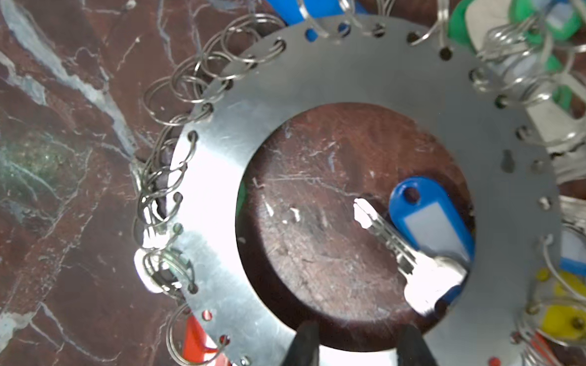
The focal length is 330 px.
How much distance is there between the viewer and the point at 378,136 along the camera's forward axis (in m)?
0.12

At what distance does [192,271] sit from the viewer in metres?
0.14

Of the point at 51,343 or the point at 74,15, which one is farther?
the point at 51,343

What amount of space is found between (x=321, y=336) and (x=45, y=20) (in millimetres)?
168

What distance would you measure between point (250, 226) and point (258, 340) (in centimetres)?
4.1

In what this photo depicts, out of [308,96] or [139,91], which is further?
[139,91]

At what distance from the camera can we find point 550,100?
98mm

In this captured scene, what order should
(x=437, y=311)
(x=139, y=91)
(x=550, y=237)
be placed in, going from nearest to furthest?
(x=550, y=237)
(x=437, y=311)
(x=139, y=91)

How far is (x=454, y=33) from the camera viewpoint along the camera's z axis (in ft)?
0.34

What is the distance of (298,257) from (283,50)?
75mm

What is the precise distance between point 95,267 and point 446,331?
0.15m

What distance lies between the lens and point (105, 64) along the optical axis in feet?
0.49

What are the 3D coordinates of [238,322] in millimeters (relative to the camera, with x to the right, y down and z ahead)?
(-20, 50, 142)

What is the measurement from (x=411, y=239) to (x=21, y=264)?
178 millimetres

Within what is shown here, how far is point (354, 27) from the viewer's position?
0.11m

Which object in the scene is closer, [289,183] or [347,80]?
[347,80]

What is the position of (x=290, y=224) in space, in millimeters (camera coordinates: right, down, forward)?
(0, 15, 138)

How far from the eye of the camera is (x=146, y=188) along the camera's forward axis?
15.1 cm

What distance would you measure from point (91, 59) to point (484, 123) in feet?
0.51

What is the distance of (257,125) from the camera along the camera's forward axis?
0.406 ft

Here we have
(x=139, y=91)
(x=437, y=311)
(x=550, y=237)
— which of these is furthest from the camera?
(x=139, y=91)

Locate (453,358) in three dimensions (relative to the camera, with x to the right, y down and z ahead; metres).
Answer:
(0.058, 0.059, 0.118)

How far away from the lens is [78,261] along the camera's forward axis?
0.569 feet
